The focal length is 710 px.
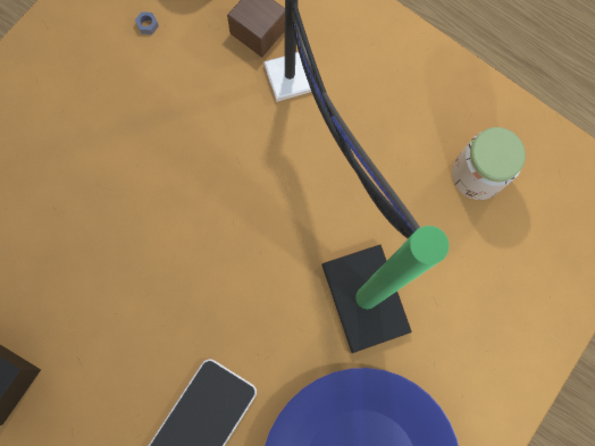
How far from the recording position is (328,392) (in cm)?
87.7

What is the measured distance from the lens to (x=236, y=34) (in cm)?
97.1

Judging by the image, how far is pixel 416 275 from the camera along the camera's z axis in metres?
0.57

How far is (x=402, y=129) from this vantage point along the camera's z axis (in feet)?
3.17

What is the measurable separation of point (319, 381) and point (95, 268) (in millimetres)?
316

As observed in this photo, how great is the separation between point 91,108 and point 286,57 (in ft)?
0.89

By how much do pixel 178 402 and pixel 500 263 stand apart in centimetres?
44.9

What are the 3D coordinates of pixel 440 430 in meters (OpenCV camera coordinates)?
(0.177, 0.258, 0.868)

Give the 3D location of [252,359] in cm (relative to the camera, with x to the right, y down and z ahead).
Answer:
(-5.6, 17.1, 90.0)

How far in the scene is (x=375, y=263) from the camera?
0.91 metres

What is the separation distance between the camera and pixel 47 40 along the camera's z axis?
97.9 centimetres

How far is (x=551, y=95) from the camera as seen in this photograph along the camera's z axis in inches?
73.39

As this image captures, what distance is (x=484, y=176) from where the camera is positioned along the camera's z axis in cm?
85.6

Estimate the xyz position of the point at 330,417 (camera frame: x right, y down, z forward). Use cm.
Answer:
(4.2, 24.2, 88.2)

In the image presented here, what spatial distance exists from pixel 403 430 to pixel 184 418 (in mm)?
271

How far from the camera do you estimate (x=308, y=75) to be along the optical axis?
0.80 metres
